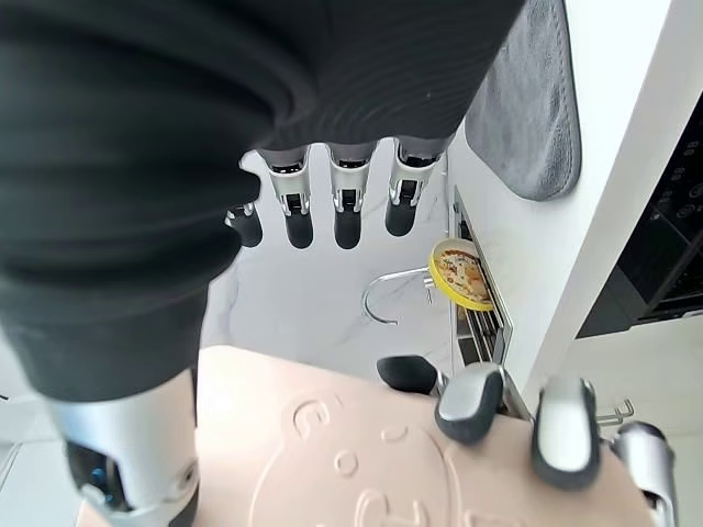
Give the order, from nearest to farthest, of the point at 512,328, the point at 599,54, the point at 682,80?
the point at 682,80 → the point at 599,54 → the point at 512,328

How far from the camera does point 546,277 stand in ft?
1.36

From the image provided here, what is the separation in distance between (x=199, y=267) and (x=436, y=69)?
0.206 feet

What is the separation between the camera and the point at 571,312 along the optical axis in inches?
15.59

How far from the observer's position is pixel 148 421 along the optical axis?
0.07 meters

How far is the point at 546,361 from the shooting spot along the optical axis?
0.51 metres

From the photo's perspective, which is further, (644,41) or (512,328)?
(512,328)

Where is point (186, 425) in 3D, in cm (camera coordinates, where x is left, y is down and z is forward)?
(3.1, 3.1, 7.4)

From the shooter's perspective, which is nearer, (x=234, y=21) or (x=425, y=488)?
(x=234, y=21)

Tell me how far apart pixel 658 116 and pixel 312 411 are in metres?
0.27

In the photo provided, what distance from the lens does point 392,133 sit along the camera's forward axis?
0.315 ft

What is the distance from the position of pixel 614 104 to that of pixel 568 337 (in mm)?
292

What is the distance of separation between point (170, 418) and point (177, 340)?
18mm

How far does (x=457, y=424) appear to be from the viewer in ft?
0.40

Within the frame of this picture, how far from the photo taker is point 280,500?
106mm

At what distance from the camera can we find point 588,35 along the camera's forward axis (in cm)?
26.2

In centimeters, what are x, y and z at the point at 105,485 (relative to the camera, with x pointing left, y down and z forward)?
(4.4, 4.0, 6.7)
